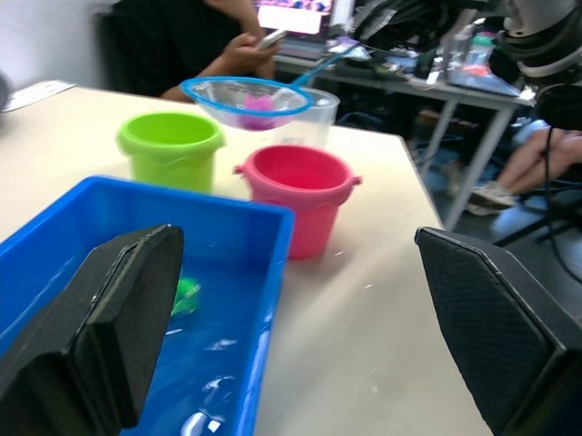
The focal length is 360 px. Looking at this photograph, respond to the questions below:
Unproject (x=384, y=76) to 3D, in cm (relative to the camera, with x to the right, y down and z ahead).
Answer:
(30.6, -45.8, 115.8)

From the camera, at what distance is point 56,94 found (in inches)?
26.73

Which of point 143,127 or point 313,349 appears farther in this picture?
point 143,127

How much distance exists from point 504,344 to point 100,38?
106.3cm

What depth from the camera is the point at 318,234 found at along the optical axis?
0.346 m

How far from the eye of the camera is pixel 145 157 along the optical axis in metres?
0.352

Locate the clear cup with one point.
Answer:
(317,103)

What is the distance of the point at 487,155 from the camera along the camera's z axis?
4.286ft

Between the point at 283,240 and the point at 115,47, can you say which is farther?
the point at 115,47

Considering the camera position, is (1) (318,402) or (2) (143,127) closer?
(1) (318,402)

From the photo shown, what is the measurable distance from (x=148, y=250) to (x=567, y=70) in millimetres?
386

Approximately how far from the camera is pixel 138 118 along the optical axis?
39.1 centimetres

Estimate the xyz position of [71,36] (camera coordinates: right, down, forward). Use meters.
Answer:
(-0.488, -0.401, 0.784)

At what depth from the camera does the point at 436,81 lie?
118.7cm

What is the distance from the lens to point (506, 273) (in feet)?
0.223

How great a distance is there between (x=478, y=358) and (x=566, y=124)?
0.366m

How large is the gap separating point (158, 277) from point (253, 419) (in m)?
0.108

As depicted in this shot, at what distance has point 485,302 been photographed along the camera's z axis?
0.069 m
